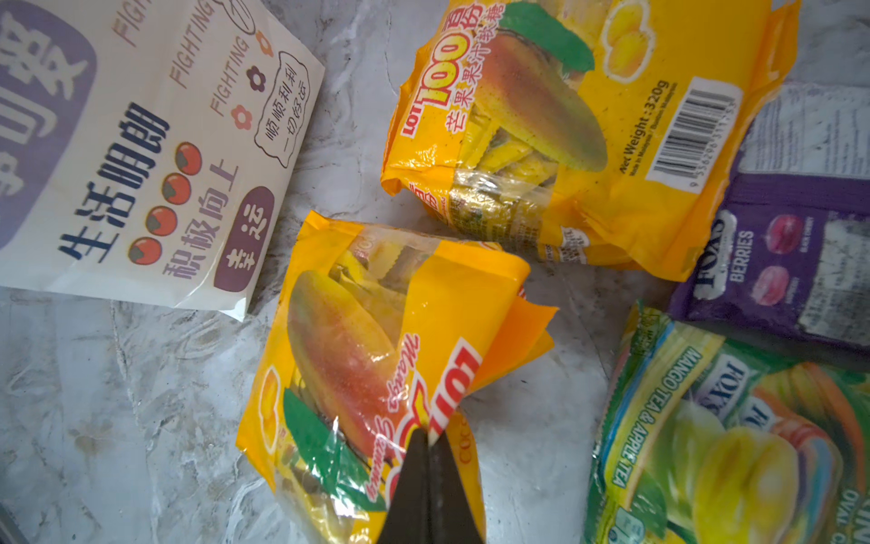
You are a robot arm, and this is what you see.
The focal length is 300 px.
1. Relative to the hand, does the orange-yellow packet at (575, 112) fall on the left or right?
The orange-yellow packet at (575, 112)? right.
2. Relative to the hand, does the purple packet at (780, 278) fall on the left or right?
The purple packet at (780, 278)? right.
3. On the wrist camera, does the arm need to shift up or down to be pointed dead at the orange-yellow packet at (575, 112)?
Move up in the image.
4. how far till the fingertips are even with the orange-yellow packet at (575, 112)
In inches, please. Roughly is fine.
Around 4 inches to go.
5. The purple packet at (780, 278) — depth? In inches, please. Roughly is fine.
It's about 6 inches away.
